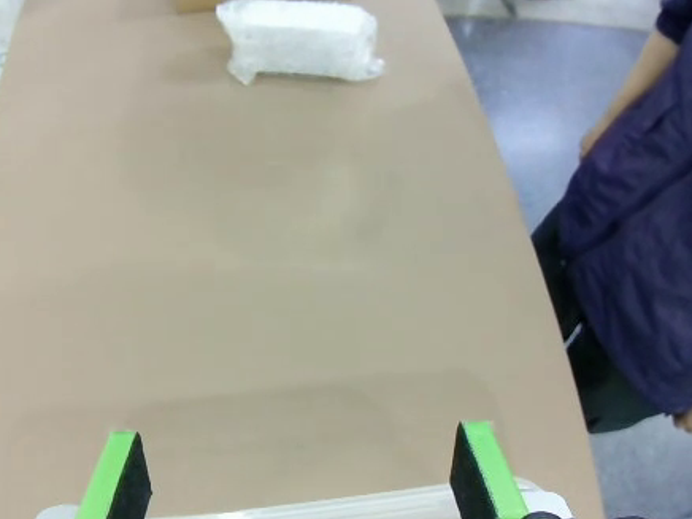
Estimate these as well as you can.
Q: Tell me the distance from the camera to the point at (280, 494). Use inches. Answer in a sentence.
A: The camera depth at the point at (280, 494) is 17.4 inches.
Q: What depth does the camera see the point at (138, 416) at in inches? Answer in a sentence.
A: From the lens, the point at (138, 416) is about 18.1 inches away.
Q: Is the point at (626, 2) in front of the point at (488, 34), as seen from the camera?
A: no
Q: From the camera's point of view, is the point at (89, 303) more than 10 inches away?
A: yes
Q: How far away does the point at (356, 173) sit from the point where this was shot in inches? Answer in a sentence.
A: The point at (356, 173) sits 23.7 inches from the camera.
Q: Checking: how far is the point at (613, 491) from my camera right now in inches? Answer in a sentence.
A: From the lens, the point at (613, 491) is about 53.5 inches away.
